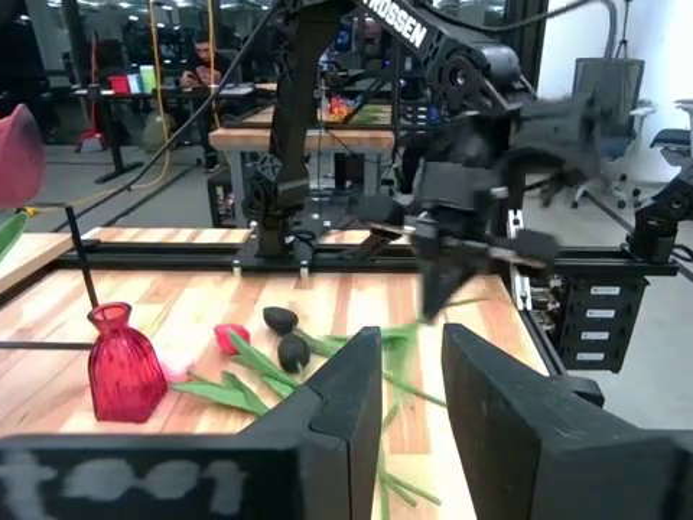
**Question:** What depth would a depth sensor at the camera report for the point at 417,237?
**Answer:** About 0.42 m

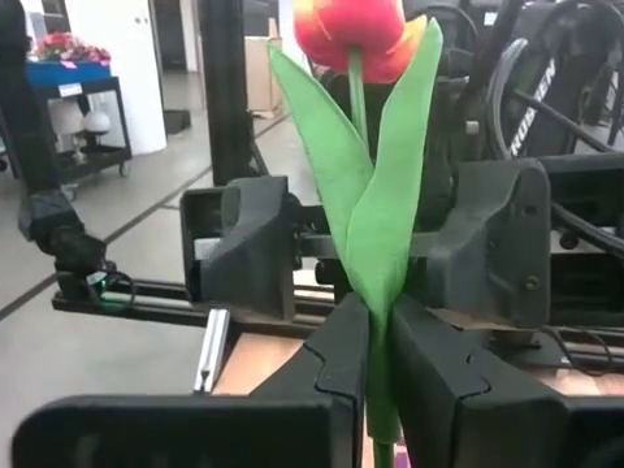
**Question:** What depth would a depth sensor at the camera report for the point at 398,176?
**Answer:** About 0.11 m

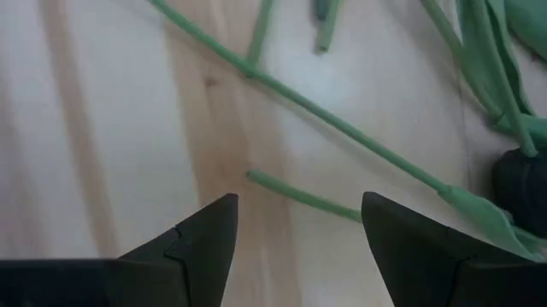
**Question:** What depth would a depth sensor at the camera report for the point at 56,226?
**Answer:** About 0.11 m

